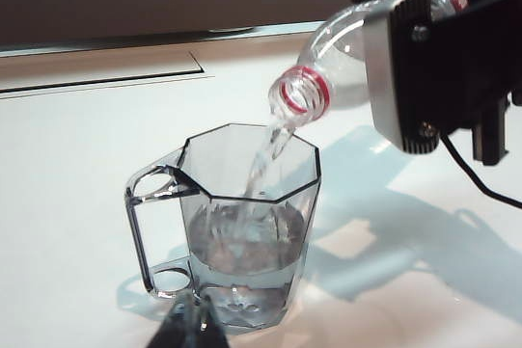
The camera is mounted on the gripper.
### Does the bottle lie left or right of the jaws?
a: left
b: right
b

